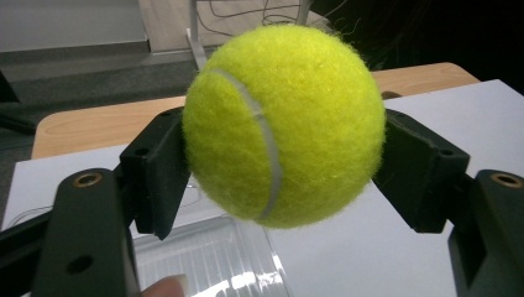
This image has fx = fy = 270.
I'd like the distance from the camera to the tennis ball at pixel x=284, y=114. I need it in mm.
75 mm
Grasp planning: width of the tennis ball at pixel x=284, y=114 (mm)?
67 mm
